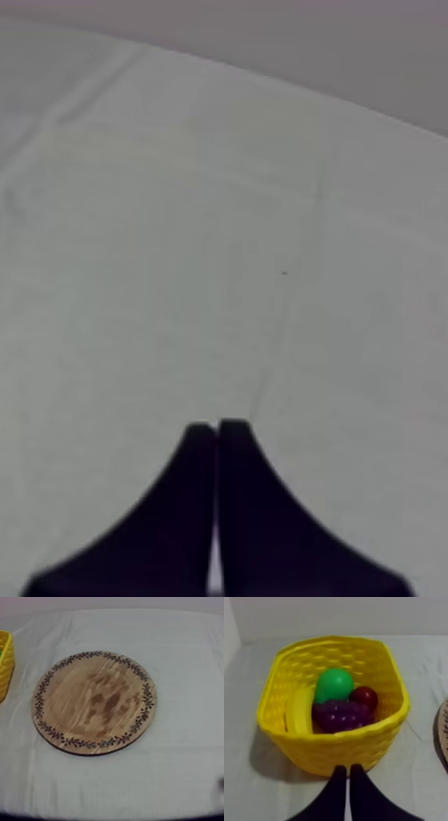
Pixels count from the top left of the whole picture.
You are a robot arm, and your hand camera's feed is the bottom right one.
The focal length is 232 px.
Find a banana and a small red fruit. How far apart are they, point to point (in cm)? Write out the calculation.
Banana: at (300, 709), depth ≈ 35.3 cm
Small red fruit: at (364, 696), depth ≈ 36.8 cm
Offset across the image ≈ 10.3 cm
Depth offset = 36.8 − 35.3 = 1.5 cm
Distance = √(offset across the image² + depth offset²) = √(10.3² + 1.5²) = 10.4 cm
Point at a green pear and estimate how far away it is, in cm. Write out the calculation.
Location: (334, 685)
Edge pixels: (315, 688), (352, 681)
Apparent size = √((352 − 315)² + (688 − 681)²) = 38 px
Real size ≈ 6.4 cm
Depth = focal length × real size ÷ apparent size = 232 × 6.4 ÷ 38 = 39.1 cm
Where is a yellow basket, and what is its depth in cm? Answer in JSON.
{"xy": [320, 750], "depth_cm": 24.3}
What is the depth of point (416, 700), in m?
0.419
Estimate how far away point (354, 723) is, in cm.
31.1
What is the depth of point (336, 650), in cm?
40.7
